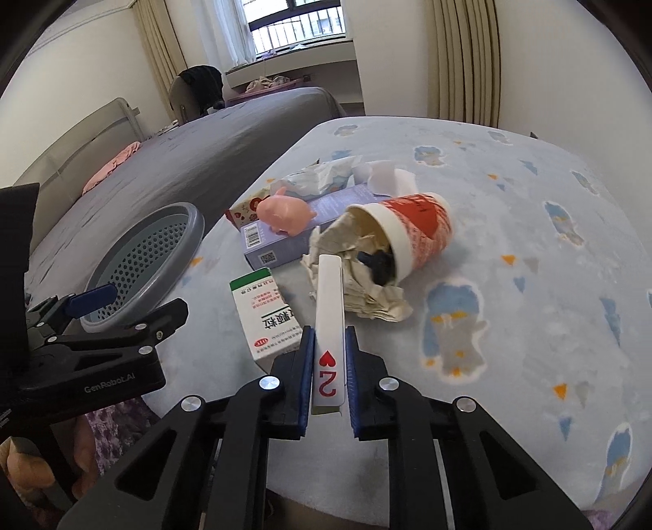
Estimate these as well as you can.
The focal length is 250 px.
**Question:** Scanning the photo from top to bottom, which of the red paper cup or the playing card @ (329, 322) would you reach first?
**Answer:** The red paper cup.

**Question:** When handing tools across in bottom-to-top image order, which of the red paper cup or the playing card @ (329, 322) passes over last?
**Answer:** The red paper cup.

